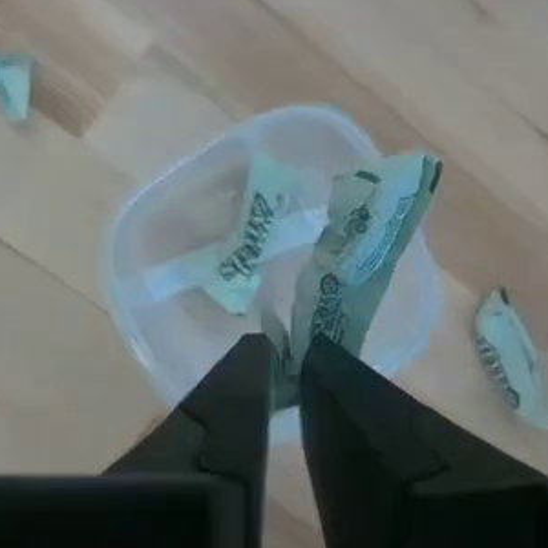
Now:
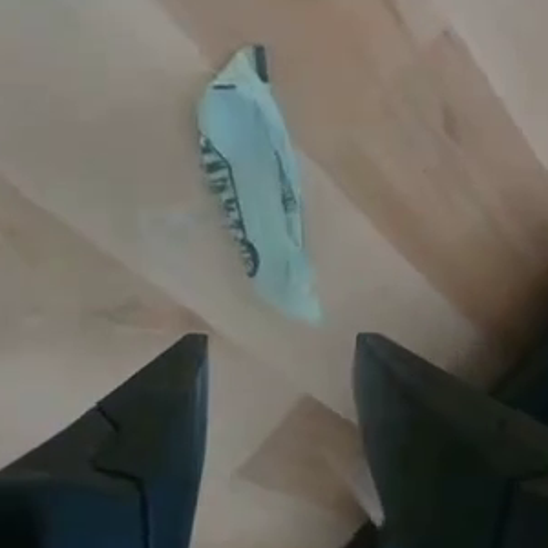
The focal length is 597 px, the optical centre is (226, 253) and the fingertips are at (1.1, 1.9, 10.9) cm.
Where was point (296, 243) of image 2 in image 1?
[538, 389]
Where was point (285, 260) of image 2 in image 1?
[534, 398]
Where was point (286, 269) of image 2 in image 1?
[535, 403]
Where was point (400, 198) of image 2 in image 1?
out of view
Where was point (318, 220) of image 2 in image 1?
out of view
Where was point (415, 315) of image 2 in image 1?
out of view
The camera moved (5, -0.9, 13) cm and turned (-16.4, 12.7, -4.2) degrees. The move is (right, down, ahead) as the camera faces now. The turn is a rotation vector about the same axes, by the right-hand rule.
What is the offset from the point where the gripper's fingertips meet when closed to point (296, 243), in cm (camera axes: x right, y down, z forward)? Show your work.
Match in image 1: (538, 389)
Lens distortion: small
With the camera's turn undone = (538, 389) rotated by (16.4, -12.7, 4.2) degrees = (375, 227)
Shift in x = 375 - 296 = 79 px
Pixels from centre = 375 - 226 = 149 px
Depth = (focal length · move right - pixels from centre · move ahead) / shift = (597 · 5 - 149 · 13) / 79 = (2985 - 1937) / 79 = 1048 / 79 = 13.3 cm
Right of the camera = (x - centre x) · depth / focal length = (296 - 226) · 13.3 / 597 = 1.6 cm
Down from the camera = (y - centre y) · depth / focal length = (243 - 253) · 13.3 / 597 = -0.2 cm
Offset = (right, down, depth) - fingertips = (1.6, -0.2, 13.3) - (1.1, 1.9, 10.9) = (0.5, -2.1, 2.4) cm
Between the fingers? no
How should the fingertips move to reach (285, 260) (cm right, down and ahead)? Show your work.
Match in image 1: (534, 398)
Lens distortion: small
With the camera's turn undone = (534, 398) rotated by (16.4, -12.7, 4.2) degrees = (371, 235)
Shift in x = 371 - 285 = 86 px
Pixels from centre = 371 - 226 = 145 px
Depth = (focal length · move right - pixels from centre · move ahead) / shift = (597 · 5 - 145 · 13) / 86 = (2985 - 1885) / 86 = 1100 / 86 = 12.8 cm
Right of the camera = (x - centre x) · depth / focal length = (285 - 226) · 12.8 / 597 = 1.3 cm
Down from the camera = (y - centre y) · depth / focal length = (260 - 253) · 12.8 / 597 = 0.2 cm
Offset = (right, down, depth) - fingertips = (1.3, 0.2, 12.8) - (1.1, 1.9, 10.9) = (0.2, -1.7, 1.9) cm
Between the fingers? no
